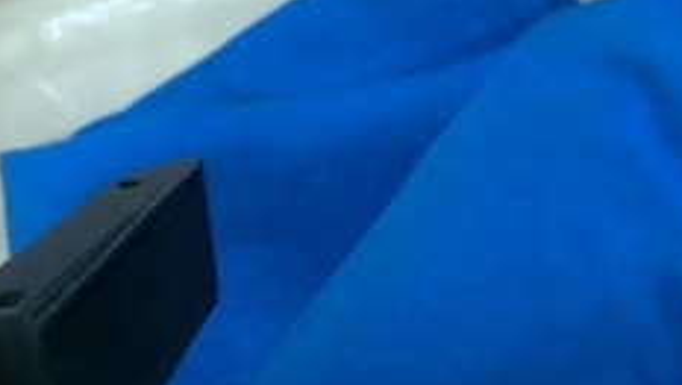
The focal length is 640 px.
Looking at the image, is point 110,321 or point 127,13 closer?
point 110,321

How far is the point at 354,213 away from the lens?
0.130 meters

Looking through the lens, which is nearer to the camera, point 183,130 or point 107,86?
point 183,130

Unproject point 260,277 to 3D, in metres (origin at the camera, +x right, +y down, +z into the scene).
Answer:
(-0.015, 0.016, 0.130)

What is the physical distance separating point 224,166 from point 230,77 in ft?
0.098

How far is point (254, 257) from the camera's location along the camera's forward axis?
0.131 metres

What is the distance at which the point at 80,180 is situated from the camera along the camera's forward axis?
0.449ft

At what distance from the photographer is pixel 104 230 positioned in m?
0.078

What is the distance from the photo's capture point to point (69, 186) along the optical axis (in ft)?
0.450

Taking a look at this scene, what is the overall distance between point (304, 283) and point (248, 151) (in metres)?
0.029

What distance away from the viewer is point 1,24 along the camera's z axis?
0.187m

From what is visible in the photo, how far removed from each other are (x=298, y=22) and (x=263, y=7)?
0.022 metres

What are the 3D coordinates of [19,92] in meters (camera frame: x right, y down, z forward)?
(-0.082, -0.026, 0.179)

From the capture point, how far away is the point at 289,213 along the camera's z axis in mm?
131

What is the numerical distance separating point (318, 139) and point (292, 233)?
0.064 ft

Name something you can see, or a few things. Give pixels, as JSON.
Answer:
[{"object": "blue cloth", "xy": [562, 224]}]

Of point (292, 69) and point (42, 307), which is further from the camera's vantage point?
point (292, 69)

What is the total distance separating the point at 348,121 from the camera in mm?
131
